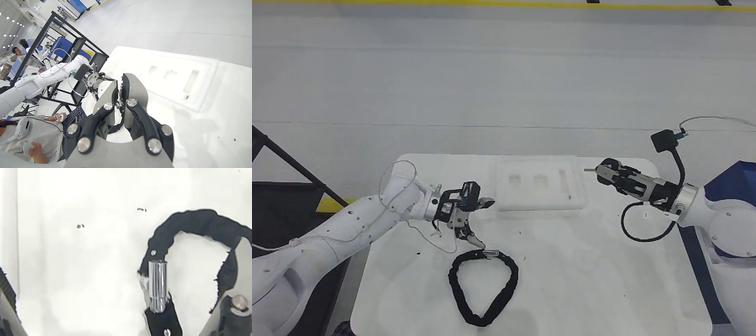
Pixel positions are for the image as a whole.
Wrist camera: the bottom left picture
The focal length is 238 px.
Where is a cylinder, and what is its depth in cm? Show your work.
Position in the image: (158, 286)
Opposite edges: (157, 261), (157, 312)
Size in pixels = 312 − 261 = 51 px
Real size ≈ 4.9 cm
Depth = focal length × real size / size in pixels = 238 × 4.9 / 51 = 22.9 cm
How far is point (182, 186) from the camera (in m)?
0.32
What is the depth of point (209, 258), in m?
0.27
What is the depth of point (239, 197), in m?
0.31
